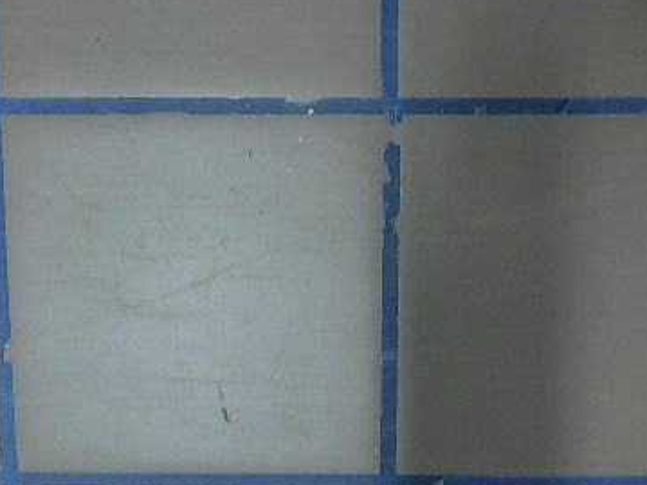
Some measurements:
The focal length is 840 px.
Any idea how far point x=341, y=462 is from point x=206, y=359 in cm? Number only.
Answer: 10.7
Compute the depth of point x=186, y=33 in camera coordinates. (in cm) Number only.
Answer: 48.7
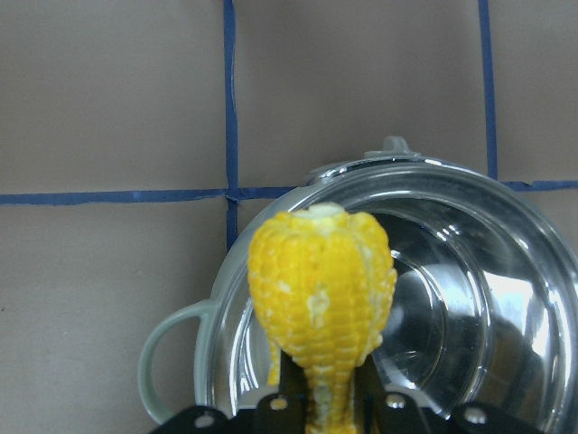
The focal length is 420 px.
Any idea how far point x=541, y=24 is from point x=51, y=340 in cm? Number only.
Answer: 52.1
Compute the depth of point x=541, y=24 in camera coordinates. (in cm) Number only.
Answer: 39.9
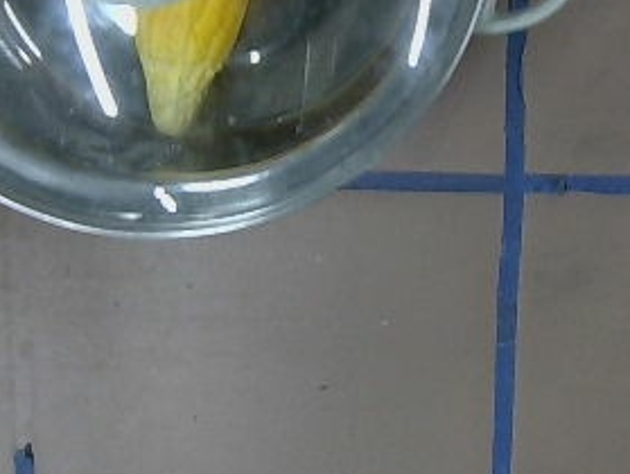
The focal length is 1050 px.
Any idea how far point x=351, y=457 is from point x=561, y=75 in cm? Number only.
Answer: 22.5
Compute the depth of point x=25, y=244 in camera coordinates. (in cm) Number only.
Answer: 54.8
